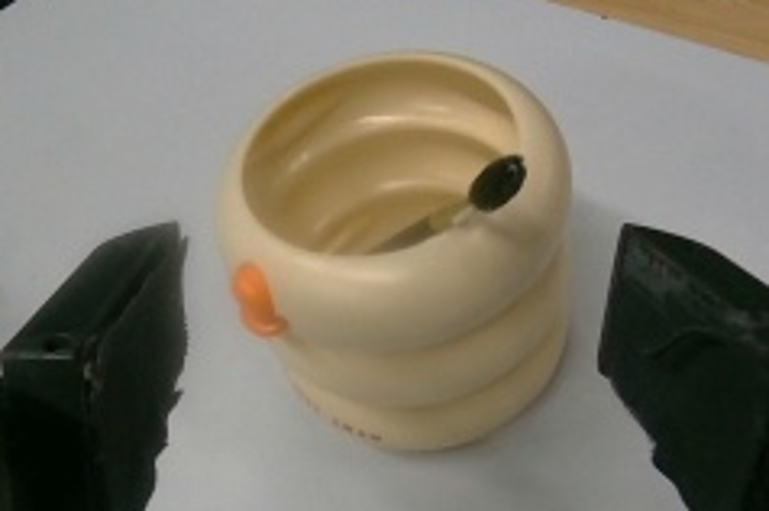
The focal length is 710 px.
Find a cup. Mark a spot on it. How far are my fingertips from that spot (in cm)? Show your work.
Where the fingertips would meet: at (380, 282), depth ≈ 11.2 cm
Cup: at (402, 257), depth ≈ 17.1 cm
Ahead = object depth − fingertip depth = 17.1 − 11.2 = 5.9 cm
Right of the fingertips ≈ 1.0 cm
Down from the fingertips ≈ -0.3 cm
Distance = √(ahead² + right² + down²) = √(5.9² + 1.0² + (-0.3)²) = 6.0 cm
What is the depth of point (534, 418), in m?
0.24
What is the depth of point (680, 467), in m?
0.08
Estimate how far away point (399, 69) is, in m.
0.22
